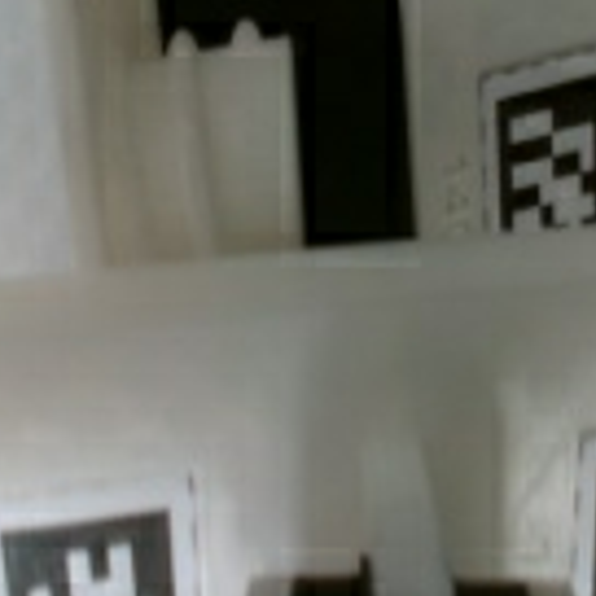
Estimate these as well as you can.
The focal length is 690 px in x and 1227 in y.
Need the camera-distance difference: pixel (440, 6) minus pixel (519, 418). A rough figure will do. ~4 centimetres
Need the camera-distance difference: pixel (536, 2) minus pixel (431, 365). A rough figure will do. ~4 centimetres
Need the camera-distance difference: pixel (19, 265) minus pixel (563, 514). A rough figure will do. ~6 centimetres
